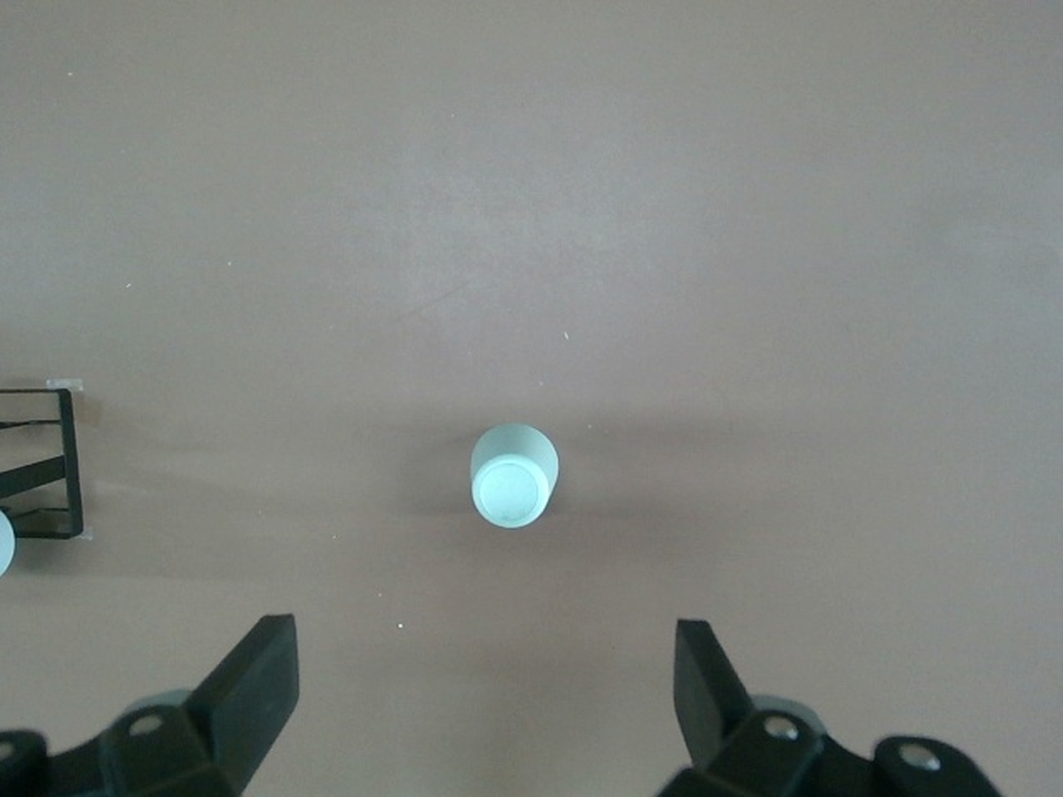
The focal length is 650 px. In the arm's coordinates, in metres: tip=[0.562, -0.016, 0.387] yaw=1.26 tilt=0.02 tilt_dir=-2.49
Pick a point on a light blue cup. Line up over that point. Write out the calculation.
Light blue cup: pixel (515, 457)
Where the gripper would land: (525, 422)
Gap right in the picture ≈ -0.005 m
Gap up in the picture ≈ -0.013 m
Picture right, in the arm's axes = (cos(yaw), sin(yaw)) = (cos(1.26), sin(1.26)) = (0.306, 0.952)
Picture up, in the arm's axes = (-sin(yaw), cos(yaw)) = (-0.952, 0.306)
Move = gap right × picture right + gap up × picture up = -0.005 × (0.306, 0.952) + (-0.013) × (-0.952, 0.306) = (0.011, -0.009) m
New position = tip + move = (0.562, -0.016) + (0.011, -0.009) = (0.573, -0.025) m
Distance to move = √(0.011² + (-0.009)²) = 0.014 m
Lined up before the move (within 0.02 m)? 0.014 < 0.02, so yes
